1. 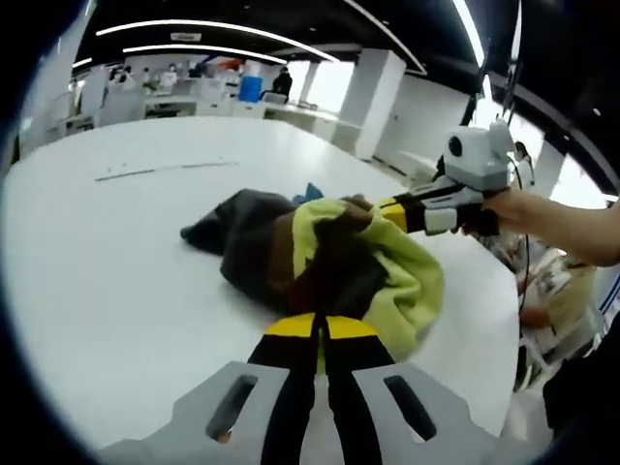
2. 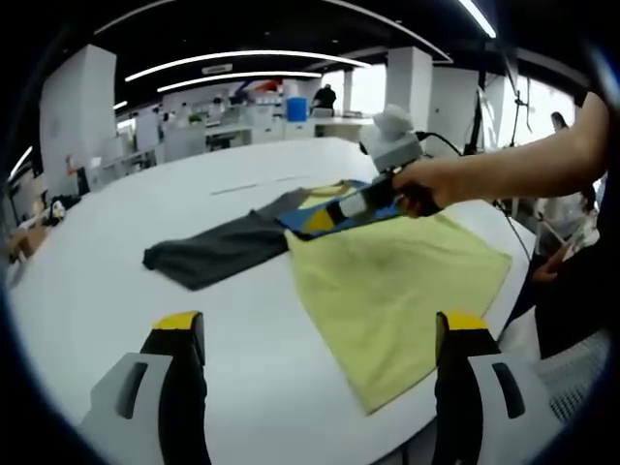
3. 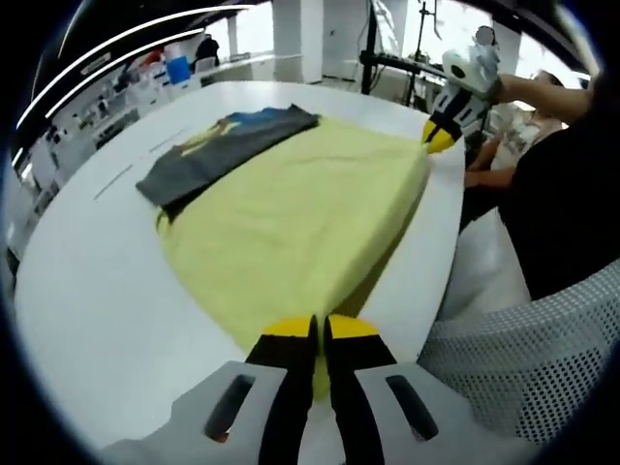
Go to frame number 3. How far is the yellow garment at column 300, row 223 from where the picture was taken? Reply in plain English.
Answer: About 7.7 inches.
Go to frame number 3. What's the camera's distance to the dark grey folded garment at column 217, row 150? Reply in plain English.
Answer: Maybe 11.2 inches.
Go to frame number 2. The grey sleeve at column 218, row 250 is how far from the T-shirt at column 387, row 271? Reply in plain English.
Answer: It's about 9.5 inches.
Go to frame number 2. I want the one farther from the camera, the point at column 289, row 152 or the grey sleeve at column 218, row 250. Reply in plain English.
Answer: I'd go with the point at column 289, row 152.
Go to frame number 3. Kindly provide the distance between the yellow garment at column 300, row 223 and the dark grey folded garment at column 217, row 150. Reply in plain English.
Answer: It's about 8.1 inches.
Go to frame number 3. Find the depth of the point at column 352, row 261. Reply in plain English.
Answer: The camera is 6.4 inches from the point at column 352, row 261.
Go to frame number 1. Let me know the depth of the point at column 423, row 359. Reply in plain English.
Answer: 5.3 inches, roughly.
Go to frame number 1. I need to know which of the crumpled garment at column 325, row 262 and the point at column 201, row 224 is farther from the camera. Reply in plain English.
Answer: The point at column 201, row 224 is further.
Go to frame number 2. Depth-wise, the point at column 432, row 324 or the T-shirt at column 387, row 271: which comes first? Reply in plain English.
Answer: the point at column 432, row 324
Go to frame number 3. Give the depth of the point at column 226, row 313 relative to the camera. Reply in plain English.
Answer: Looks like 5.4 inches.
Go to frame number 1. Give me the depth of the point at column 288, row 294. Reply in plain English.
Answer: It's roughly 4.8 inches from the lens.
